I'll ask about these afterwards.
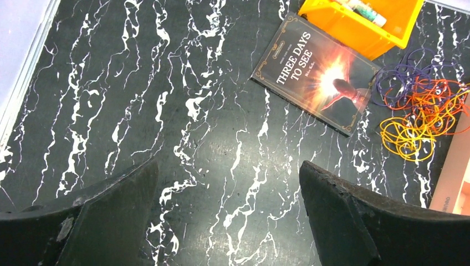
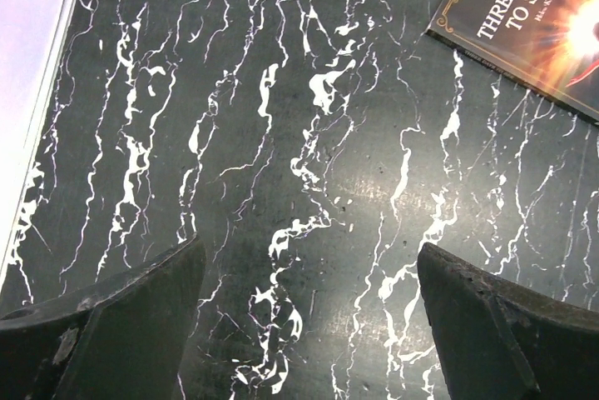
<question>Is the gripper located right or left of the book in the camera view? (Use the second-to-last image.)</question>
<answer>left</answer>
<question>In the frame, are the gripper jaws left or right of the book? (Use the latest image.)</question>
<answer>left</answer>
